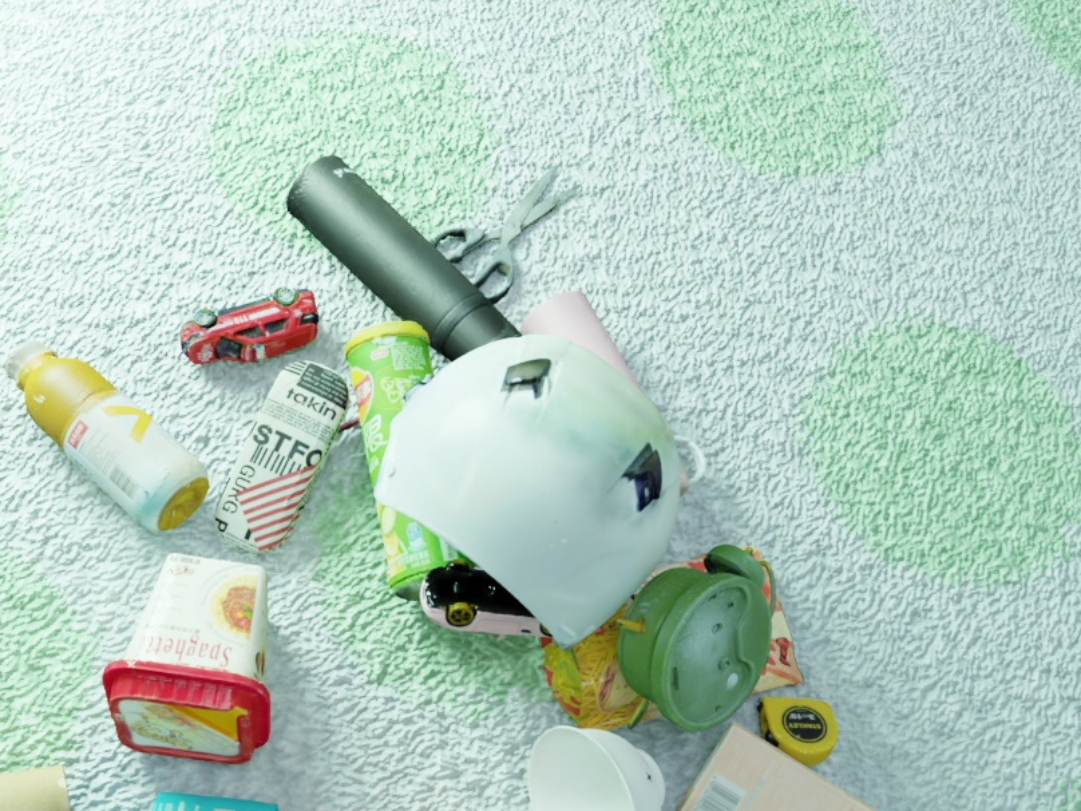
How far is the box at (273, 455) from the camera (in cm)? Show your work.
Opposite edges: (324, 365), (238, 545)
Real size parallel to the image plane ~ 16.0 cm
Size in pixels = sqrt((324 - 238)**2 + (545 - 365)**2) = 199 px
Focal length ~ 1230 px
Depth = focal length * real size / size in pixels = 1230 * 16.0 / 199 = 98.9 cm
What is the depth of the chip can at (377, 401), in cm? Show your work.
Opposite edges: (370, 326), (416, 598)
Real size parallel to the image plane ~ 22.2 cm
Size in pixels = sqrt((416 - 370)**2 + (598 - 326)**2) = 276 px
Depth = focal length * real size / size in pixels = 1230 * 22.2 / 276 = 98.9 cm
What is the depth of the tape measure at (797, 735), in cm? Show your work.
Opposite edges: (760, 730), (837, 730)
Real size parallel to the image plane ~ 6.1 cm
Size in pixels = 837 - 760 = 77 px
Depth = focal length * real size / size in pixels = 1230 * 6.1 / 77 = 97.4 cm
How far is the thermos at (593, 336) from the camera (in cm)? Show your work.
Opposite edges: (539, 302), (705, 468)
Real size parallel to the image plane ~ 20.1 cm
Size in pixels = sqrt((705 - 539)**2 + (468 - 302)**2) = 235 px
Depth = focal length * real size / size in pixels = 1230 * 20.1 / 235 = 105.2 cm
